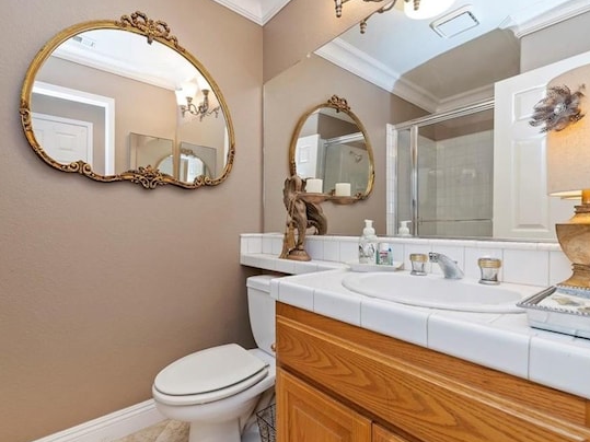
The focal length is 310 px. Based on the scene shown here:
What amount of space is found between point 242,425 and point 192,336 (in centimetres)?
53

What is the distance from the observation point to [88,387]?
4.39 ft

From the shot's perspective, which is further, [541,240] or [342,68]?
[342,68]

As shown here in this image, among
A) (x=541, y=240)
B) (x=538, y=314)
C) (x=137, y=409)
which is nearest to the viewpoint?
(x=538, y=314)

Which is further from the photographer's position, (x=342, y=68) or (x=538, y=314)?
(x=342, y=68)

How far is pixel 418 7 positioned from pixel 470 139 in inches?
25.2

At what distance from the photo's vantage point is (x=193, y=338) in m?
1.64

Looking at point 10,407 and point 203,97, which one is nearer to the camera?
point 10,407

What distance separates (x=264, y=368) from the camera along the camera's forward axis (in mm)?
1249

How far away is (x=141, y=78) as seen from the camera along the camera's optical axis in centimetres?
149

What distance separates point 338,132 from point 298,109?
0.35 metres

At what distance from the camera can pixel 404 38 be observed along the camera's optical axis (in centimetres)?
135

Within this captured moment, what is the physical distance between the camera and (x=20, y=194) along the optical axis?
3.90ft

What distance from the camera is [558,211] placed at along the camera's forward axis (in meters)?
0.88

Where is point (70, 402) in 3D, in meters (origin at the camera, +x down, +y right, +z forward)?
(0.79, -0.98, 1.30)

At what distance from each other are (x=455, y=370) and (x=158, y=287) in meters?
1.39

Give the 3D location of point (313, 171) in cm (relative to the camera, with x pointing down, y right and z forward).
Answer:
(-28, 11, 175)

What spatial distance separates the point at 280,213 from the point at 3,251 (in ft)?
4.15

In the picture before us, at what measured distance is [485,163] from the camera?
1.05 metres

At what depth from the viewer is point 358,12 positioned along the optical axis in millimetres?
1485

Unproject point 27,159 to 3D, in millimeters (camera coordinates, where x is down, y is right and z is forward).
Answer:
(-247, -1070, 1202)

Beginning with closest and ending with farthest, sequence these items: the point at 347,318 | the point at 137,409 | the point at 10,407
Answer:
the point at 347,318, the point at 10,407, the point at 137,409

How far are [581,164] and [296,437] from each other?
97 centimetres
